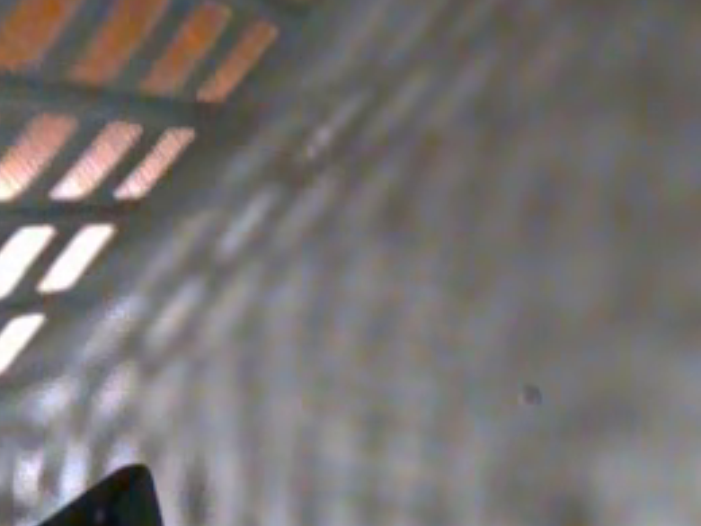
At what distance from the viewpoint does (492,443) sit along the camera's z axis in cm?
24.8

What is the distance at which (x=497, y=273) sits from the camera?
240 mm

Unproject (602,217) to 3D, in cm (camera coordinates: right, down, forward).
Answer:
(6.8, -1.2, 22.8)

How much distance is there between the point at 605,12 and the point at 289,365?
13.5 cm

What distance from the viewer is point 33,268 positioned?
24.2cm

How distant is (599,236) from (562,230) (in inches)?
0.40

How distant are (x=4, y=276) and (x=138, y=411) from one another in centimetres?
7.0

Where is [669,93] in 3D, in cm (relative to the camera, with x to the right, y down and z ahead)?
(8.3, -4.4, 21.7)

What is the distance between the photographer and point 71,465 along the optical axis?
29.7 cm

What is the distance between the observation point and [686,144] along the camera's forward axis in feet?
0.71

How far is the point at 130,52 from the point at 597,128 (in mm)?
116

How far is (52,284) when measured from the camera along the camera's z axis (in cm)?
25.5

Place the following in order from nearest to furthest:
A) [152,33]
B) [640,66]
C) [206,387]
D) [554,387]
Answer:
1. [152,33]
2. [640,66]
3. [554,387]
4. [206,387]

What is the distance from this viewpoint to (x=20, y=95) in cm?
18.3

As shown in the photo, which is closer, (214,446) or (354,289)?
(354,289)

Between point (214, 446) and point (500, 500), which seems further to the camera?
point (214, 446)

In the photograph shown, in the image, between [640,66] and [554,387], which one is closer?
[640,66]

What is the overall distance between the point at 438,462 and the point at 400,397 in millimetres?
21

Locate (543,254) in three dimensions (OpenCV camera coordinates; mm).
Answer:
(53, -2, 235)

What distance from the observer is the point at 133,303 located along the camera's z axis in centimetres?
28.1

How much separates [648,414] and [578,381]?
2.1cm

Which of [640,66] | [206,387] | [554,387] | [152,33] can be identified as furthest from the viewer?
[206,387]

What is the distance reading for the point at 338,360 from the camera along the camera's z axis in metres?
0.26
